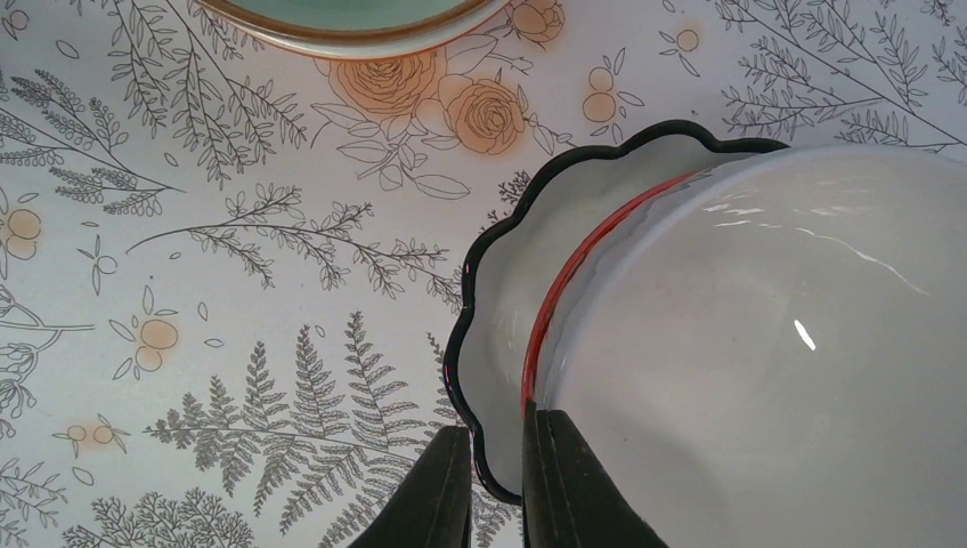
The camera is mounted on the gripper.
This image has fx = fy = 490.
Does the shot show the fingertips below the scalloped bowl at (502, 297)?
Yes.
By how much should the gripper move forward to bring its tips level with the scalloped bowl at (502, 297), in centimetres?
Approximately 7.0cm.
